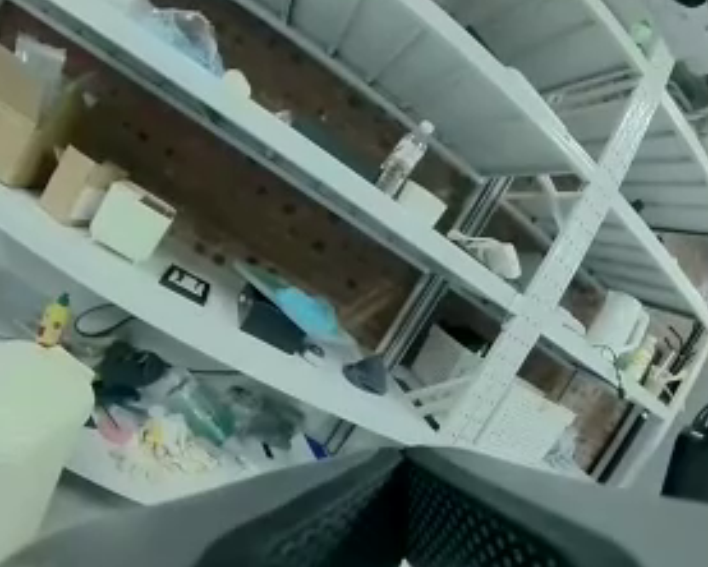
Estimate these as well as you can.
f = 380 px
Looking at pixel column 448, row 146 and pixel column 596, row 353, what sits nearer the lens is pixel column 596, row 353.
The vector from pixel column 691, row 328 to pixel column 116, row 399 has a length of 2.56 meters.
Pixel column 691, row 328 has a depth from the camera of 1.67 meters.
